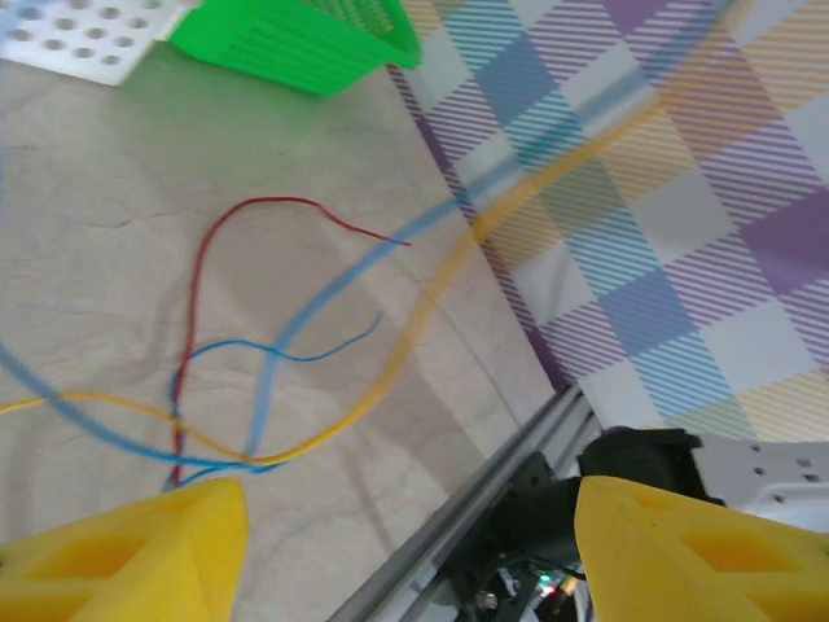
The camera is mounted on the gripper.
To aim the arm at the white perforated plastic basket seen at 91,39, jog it 6.6 in to the left and 3.4 in up.
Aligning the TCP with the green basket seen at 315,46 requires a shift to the left.
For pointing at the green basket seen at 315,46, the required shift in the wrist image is up.
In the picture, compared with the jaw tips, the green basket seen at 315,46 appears higher.
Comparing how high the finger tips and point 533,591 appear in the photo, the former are higher.
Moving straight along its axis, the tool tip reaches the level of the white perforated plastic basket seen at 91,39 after 9.3 in.
